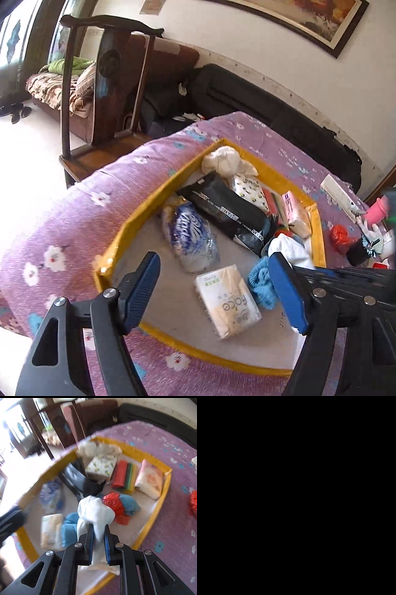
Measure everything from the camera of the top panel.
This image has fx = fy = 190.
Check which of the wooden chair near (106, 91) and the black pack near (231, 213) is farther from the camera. the wooden chair
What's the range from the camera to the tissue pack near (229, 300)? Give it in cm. 15.0 cm
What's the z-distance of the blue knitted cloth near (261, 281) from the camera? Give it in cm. 16.0 cm
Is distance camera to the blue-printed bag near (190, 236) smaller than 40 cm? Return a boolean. true
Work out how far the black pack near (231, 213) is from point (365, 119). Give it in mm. 1977 mm
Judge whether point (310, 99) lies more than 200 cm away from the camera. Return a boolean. false
